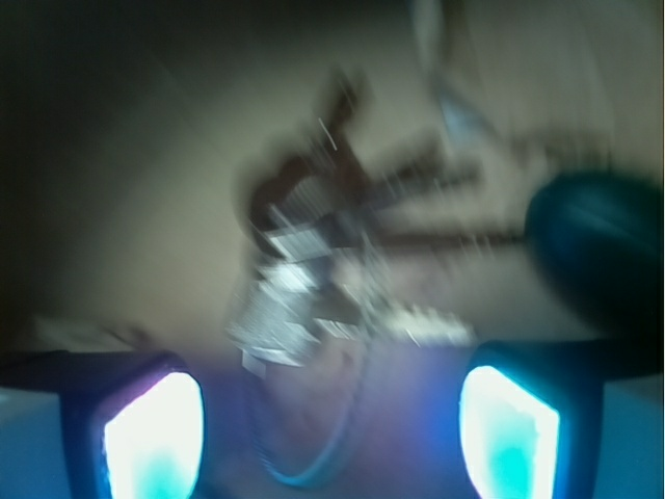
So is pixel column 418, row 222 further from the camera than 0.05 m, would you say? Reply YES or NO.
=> YES
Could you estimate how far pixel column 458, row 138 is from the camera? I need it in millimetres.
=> Roughly 86 mm from the viewpoint.
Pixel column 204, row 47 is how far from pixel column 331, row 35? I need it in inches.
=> Estimated: 1.5 in.
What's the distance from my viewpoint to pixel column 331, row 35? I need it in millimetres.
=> Around 102 mm.
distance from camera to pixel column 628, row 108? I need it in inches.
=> Estimated at 3.0 in.
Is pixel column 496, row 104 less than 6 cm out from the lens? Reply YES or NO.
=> NO
